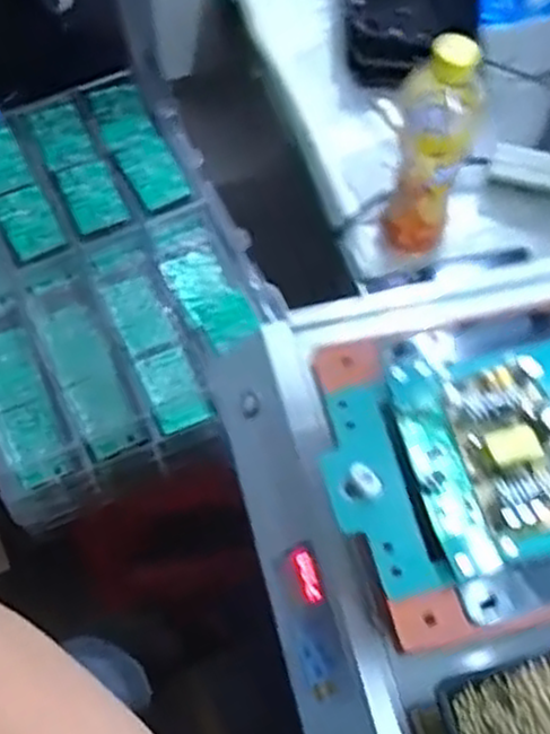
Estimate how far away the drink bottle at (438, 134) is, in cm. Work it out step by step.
Edges: (451, 33), (415, 262)
Physical size ≈ 20.1 cm
Size in pixels = √((451 - 415)² + (262 - 33)²) = 232 px
Focal length ≈ 840 px
Depth = focal length × physical size / size in pixels = 840 × 20.1 / 232 = 72.8 cm
